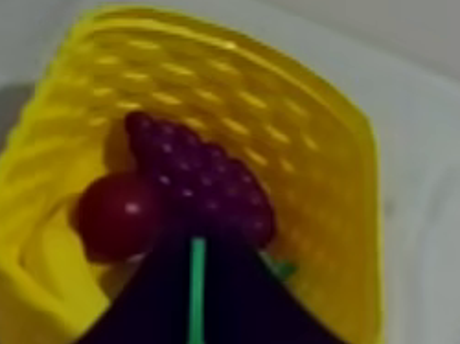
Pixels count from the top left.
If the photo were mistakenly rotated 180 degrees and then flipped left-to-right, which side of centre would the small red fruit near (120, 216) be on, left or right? left
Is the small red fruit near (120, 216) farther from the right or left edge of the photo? right
